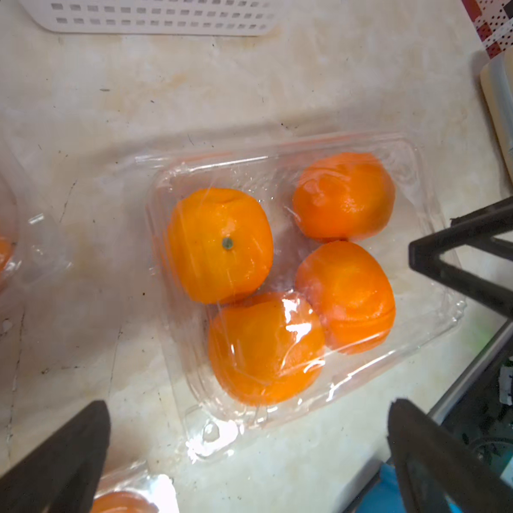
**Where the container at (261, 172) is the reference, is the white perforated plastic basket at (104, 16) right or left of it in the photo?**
Left

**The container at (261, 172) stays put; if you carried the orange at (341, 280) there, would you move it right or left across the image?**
Left

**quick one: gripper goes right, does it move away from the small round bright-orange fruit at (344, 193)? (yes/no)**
No

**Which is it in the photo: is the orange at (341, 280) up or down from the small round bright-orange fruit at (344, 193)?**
Down

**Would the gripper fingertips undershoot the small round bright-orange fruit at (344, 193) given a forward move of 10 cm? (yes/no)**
Yes

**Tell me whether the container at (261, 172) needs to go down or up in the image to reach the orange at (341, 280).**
Down

